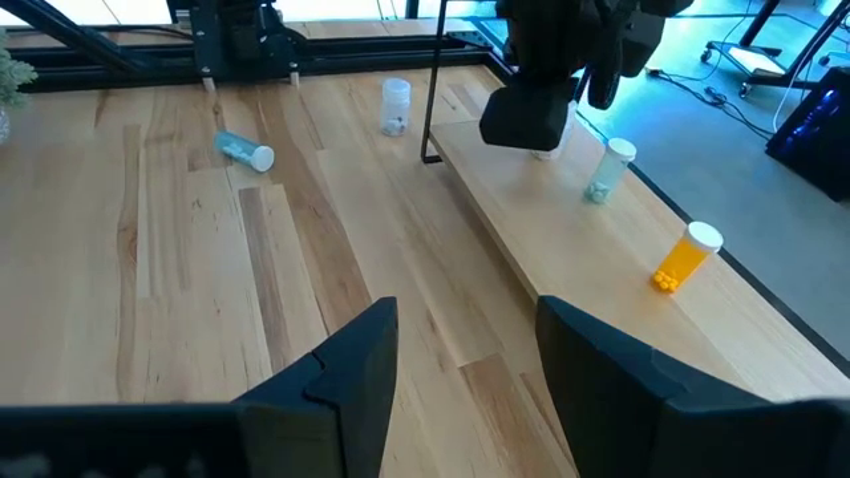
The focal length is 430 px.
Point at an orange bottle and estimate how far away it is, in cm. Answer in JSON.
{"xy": [700, 243], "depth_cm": 31.6}
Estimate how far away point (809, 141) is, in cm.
237.2
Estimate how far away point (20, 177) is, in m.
0.405
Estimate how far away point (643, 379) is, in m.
0.064
